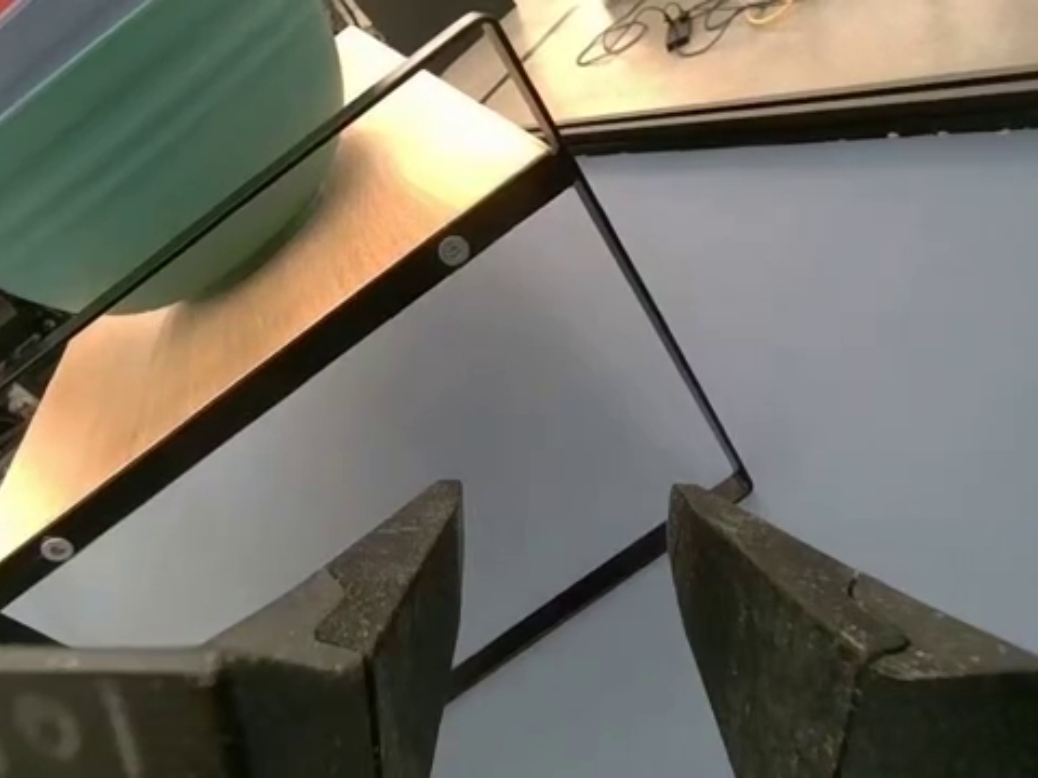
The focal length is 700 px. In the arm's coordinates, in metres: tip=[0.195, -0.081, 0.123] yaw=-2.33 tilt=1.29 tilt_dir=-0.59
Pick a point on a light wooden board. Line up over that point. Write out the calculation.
Light wooden board: pixel (431, 152)
Where the gripper would land: below the image
Gap right in the image ≈ -0.029 m
Gap up in the image ≈ 0.149 m
Image right, in the arm's axes = (cos(yaw), sin(yaw)) = (cos(-2.33), sin(-2.33)) = (-0.688, -0.725)
Image up, in the arm's axes = (-sin(yaw), cos(yaw)) = (0.725, -0.688)
Move = gap right × image right + gap up × image up = -0.029 × (-0.688, -0.725) + 0.149 × (0.725, -0.688) = (0.128, -0.081) m
Target = tip + move = (0.195, -0.081) + (0.128, -0.081) = (0.323, -0.162) m
Distance to move = √(0.128² + (-0.081)²) = 0.151 m
Lined up before the move (within 0.02 m)? 0.151 ≥ 0.02, so no
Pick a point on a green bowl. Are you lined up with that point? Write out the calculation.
Green bowl: pixel (204, 83)
Where the gripper would land: below the image
Gap right in the image ≈ -0.062 m
Gap up in the image ≈ 0.120 m
Image right, in the arm's axes = (cos(yaw), sin(yaw)) = (cos(-2.33), sin(-2.33)) = (-0.688, -0.725)
Image up, in the arm's axes = (-sin(yaw), cos(yaw)) = (0.725, -0.688)
Move = gap right × image right + gap up × image up = -0.062 × (-0.688, -0.725) + 0.120 × (0.725, -0.688) = (0.130, -0.038) m
Target = tip + move = (0.195, -0.081) + (0.130, -0.038) = (0.325, -0.119) m
Distance to move = √(0.130² + (-0.038)²) = 0.135 m
Lined up (within 0.02 m)? 0.135 ≥ 0.02, so no
